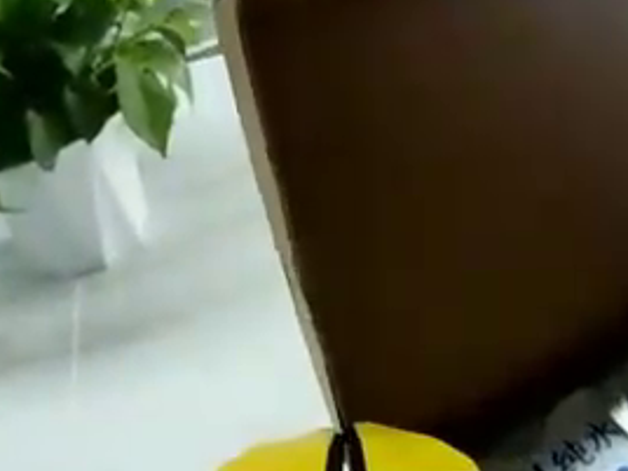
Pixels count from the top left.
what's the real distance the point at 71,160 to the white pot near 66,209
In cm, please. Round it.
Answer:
The distance is about 5 cm.
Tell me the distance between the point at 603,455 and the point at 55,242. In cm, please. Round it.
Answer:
The distance is about 43 cm.
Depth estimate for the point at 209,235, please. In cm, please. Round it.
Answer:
Around 45 cm.
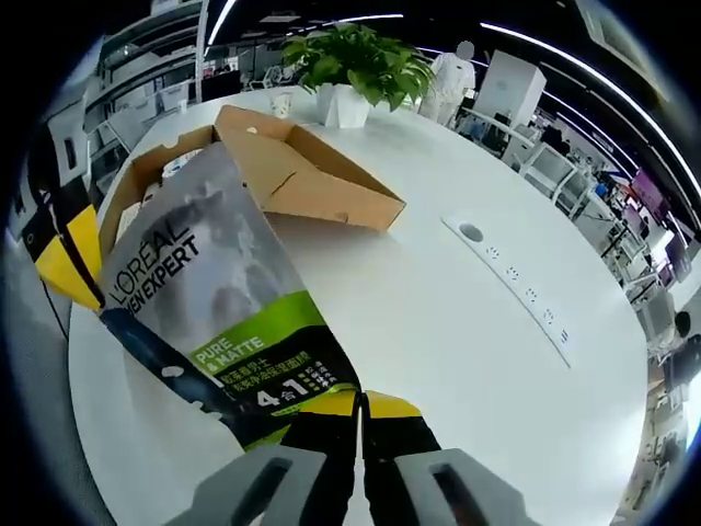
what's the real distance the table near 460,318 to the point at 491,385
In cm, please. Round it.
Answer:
The distance is about 8 cm.
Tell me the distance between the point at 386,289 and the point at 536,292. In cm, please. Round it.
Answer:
The distance is about 24 cm.
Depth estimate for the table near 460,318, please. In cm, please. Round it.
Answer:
Around 22 cm.
